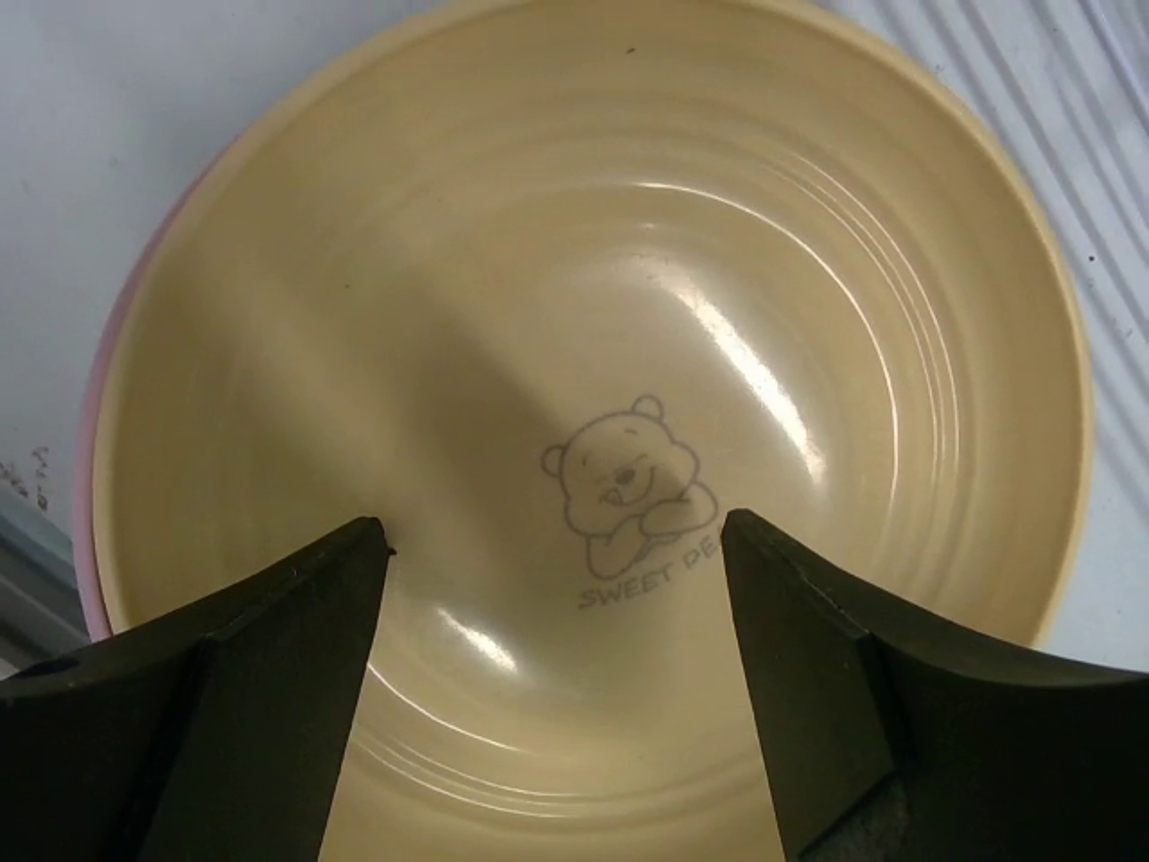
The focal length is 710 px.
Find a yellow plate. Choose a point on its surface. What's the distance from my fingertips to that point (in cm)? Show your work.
Where the fingertips would meet: pixel (553, 528), depth ≈ 14.9 cm
Yellow plate: pixel (593, 270), depth ≈ 15.9 cm
Forward = object depth - fingertip depth = 15.9 - 14.9 = 1.0 cm
Right of the fingertips ≈ 0.9 cm
Down from the fingertips ≈ -5.6 cm
Straight-line distance = √(forward² + right² + down²) = √(1.0² + 0.9² + (-5.6)²) = 5.8 cm
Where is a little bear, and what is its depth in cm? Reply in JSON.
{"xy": [627, 471], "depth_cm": 17.2}
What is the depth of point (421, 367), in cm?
15.5
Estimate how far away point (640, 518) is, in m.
0.17
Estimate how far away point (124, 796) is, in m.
0.07
